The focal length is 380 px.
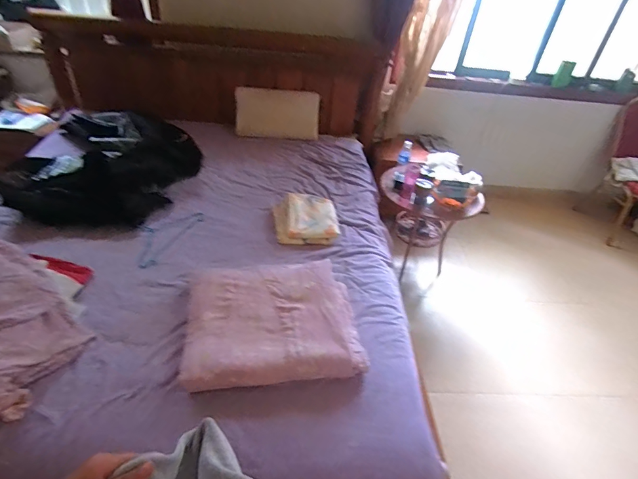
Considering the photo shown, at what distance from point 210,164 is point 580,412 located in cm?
225.9

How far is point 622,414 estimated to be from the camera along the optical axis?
187.0 centimetres

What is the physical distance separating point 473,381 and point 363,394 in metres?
1.004

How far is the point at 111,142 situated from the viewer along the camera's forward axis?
199.8 centimetres

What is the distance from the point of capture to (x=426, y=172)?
2255 millimetres

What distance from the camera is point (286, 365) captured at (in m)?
1.077

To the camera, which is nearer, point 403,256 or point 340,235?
point 340,235

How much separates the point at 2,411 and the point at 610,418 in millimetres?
2418

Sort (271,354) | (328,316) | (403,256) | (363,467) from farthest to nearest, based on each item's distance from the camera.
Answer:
(403,256)
(328,316)
(271,354)
(363,467)

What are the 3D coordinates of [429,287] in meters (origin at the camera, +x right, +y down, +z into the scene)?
(0.717, 0.314, 2.482)

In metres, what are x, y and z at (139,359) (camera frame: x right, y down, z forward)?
(-0.529, 0.354, 1.128)

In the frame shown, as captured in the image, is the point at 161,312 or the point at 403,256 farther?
the point at 403,256

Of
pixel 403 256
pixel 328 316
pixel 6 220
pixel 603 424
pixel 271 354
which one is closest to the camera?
pixel 271 354

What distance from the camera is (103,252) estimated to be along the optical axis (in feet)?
4.759

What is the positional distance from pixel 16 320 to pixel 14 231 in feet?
1.736

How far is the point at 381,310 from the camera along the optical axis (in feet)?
4.559

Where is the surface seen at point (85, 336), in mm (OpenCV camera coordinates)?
(-699, 290, 1144)

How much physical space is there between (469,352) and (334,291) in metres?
1.035

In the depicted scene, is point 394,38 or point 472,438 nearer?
point 472,438

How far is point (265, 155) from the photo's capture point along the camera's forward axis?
2.372 meters

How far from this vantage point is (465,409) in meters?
1.744

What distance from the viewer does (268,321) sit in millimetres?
1186

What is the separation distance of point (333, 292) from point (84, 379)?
0.780 metres
